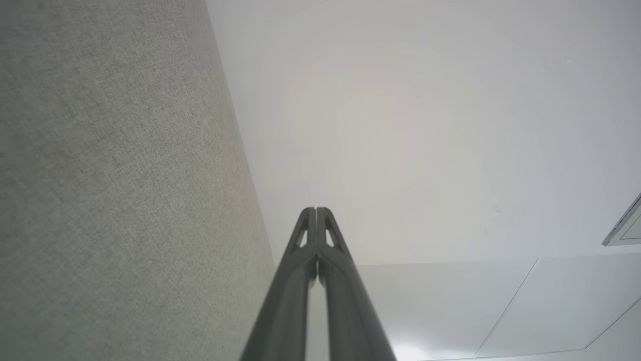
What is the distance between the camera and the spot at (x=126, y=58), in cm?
16 cm

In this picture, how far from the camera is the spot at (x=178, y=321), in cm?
20 cm

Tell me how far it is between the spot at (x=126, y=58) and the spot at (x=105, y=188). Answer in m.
0.09 m

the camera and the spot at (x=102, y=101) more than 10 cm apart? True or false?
True

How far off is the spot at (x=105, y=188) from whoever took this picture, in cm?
14 cm

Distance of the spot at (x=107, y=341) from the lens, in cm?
14 cm

